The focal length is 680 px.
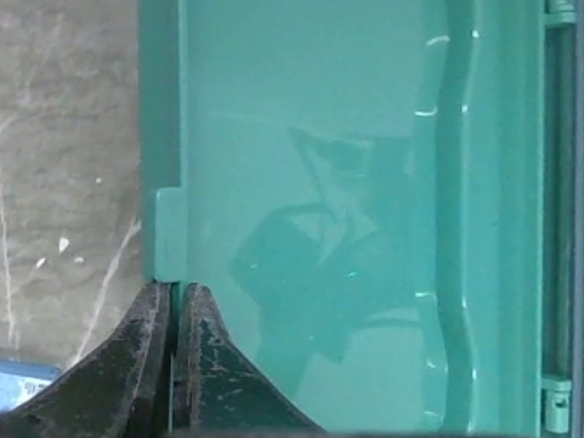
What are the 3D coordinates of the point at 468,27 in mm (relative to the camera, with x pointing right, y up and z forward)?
(59, 65, 237)

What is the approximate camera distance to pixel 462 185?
240 mm

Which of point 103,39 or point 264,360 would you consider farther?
point 103,39

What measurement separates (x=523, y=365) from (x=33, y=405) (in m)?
0.202

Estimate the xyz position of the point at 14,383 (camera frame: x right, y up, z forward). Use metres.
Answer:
(-0.119, -0.071, 0.281)

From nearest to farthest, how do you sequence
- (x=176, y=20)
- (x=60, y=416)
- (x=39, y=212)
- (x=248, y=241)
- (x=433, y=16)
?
(x=60, y=416) < (x=176, y=20) < (x=248, y=241) < (x=433, y=16) < (x=39, y=212)

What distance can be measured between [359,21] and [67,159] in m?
0.151

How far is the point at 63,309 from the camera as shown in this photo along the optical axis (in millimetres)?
302

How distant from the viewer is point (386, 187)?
8.99 inches

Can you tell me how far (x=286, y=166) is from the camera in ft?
0.680

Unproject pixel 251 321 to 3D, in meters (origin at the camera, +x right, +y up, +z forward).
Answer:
(-0.012, -0.031, 0.206)

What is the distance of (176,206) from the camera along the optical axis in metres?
0.149

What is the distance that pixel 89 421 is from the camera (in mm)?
74

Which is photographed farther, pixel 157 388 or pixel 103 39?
pixel 103 39

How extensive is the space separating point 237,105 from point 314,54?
0.101 feet

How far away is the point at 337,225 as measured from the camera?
219mm

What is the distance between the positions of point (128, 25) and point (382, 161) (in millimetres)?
149

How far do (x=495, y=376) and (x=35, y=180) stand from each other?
0.668ft

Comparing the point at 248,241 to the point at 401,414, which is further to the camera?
the point at 401,414

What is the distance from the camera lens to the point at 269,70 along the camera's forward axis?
201 millimetres

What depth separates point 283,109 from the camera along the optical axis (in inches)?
8.05

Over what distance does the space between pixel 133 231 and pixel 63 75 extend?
0.077m

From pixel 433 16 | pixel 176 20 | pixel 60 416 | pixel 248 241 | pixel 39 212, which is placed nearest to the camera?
pixel 60 416
